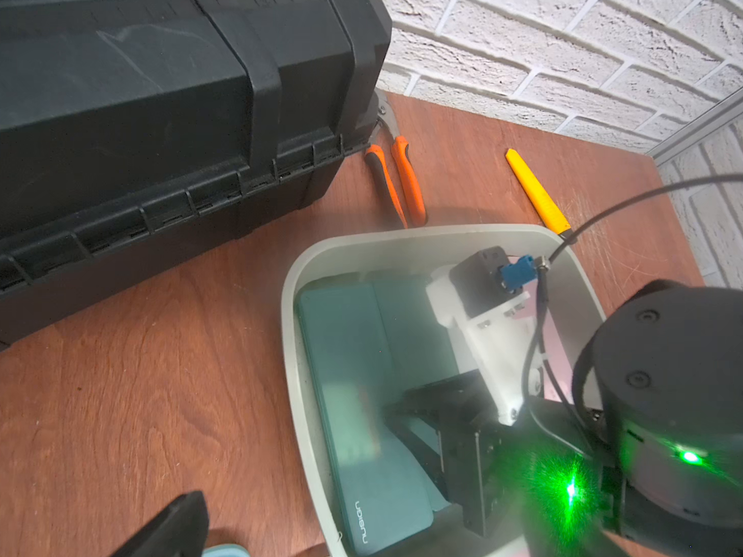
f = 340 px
| gripper advance to level with the storage box at pixel (441, 556) | 9 centimetres. |
| the storage box at pixel (441, 556) lateral side vs the fingertips | Right. |
| the storage box at pixel (441, 556) vertical displacement from TCP boresight, wrist camera | Down: 18 centimetres. |
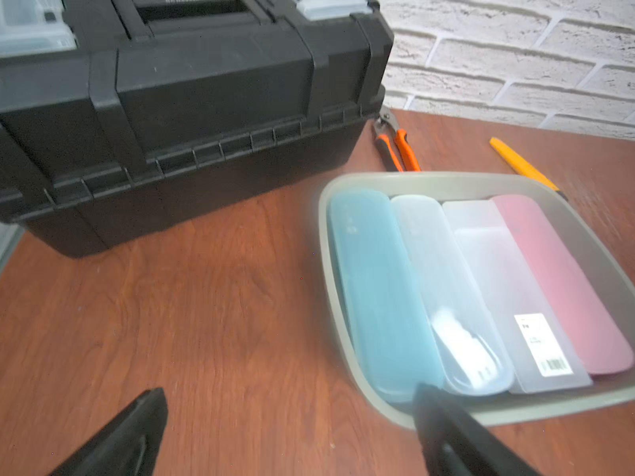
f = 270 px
| gripper advance to level with the teal pencil case at pixel (386, 316) | 15 centimetres. |
| the teal pencil case at pixel (386, 316) lateral side vs the fingertips | Right. |
| the storage box at pixel (206, 101) vertical displacement from TCP boresight, wrist camera | Up: 9 centimetres. |
